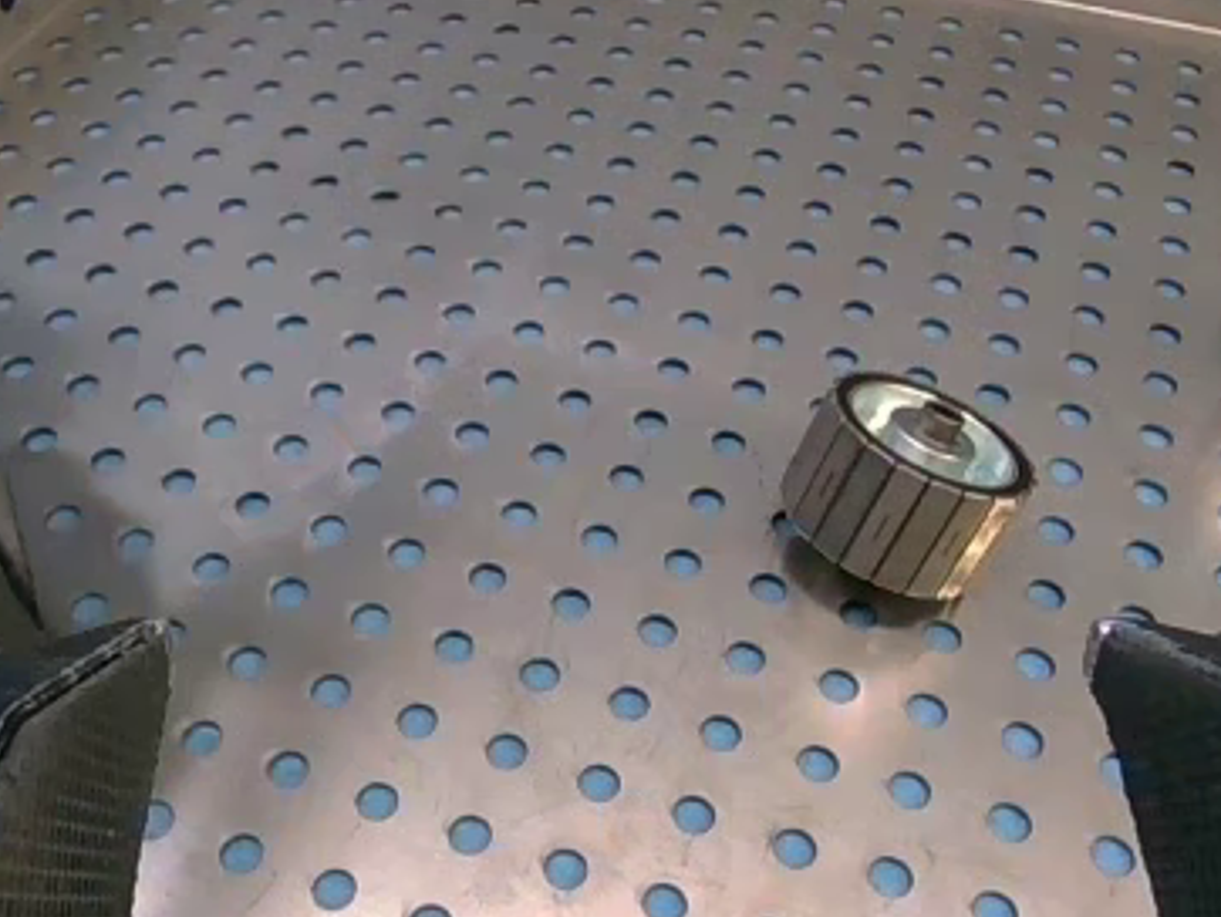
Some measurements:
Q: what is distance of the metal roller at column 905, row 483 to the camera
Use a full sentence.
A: From where the picture was taken, the metal roller at column 905, row 483 is about 21.3 cm away.
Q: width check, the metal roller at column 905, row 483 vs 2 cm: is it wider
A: yes
